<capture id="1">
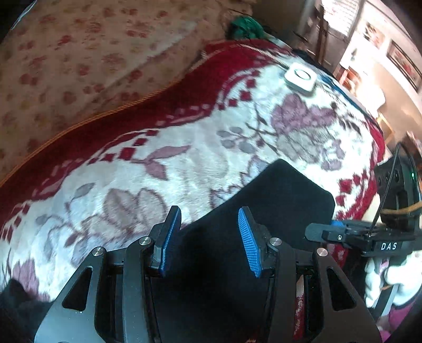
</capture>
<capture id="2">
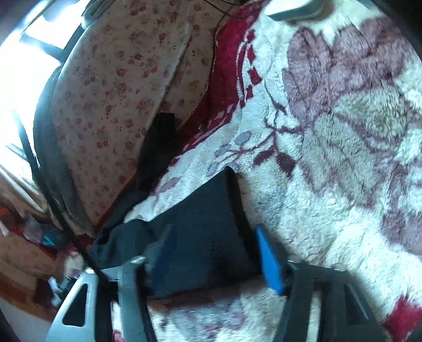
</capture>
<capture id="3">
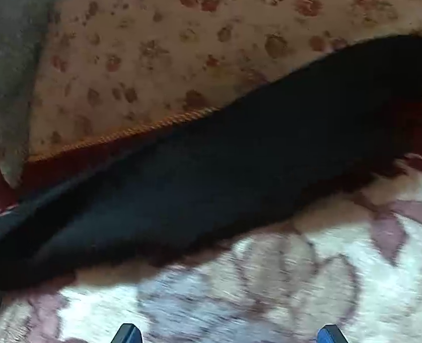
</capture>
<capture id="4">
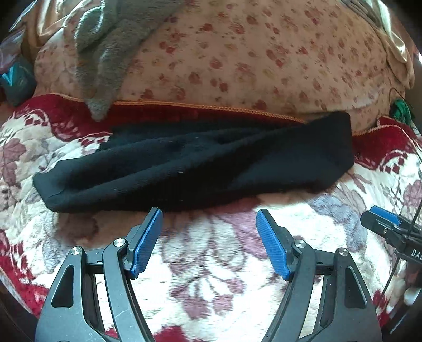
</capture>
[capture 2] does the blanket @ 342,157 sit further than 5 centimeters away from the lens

Yes

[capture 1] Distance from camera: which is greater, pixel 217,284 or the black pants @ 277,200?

The black pants @ 277,200

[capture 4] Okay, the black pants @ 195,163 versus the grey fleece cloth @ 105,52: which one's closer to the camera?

The black pants

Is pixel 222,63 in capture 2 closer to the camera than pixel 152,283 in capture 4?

No

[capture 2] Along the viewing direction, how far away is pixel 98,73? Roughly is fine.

31 centimeters

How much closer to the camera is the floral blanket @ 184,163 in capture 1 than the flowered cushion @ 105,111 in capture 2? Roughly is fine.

16 centimeters

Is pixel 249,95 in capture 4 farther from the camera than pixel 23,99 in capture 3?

No

